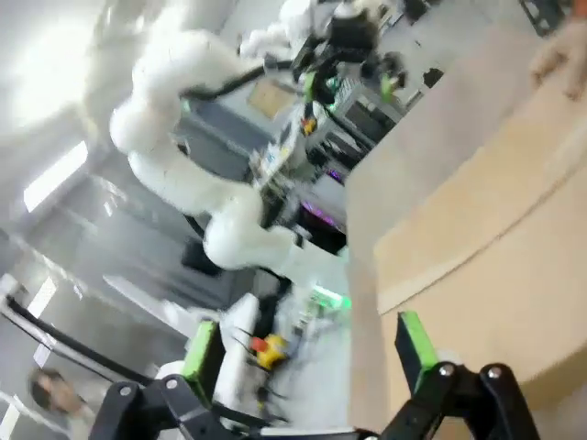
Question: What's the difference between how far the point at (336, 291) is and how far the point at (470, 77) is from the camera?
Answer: Estimated 23.4 centimeters.

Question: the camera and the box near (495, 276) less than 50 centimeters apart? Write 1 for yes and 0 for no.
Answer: 1

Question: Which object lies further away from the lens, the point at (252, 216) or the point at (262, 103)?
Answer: The point at (262, 103) is further.

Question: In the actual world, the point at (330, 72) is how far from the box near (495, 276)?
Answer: My estimate is 32.7 centimeters.

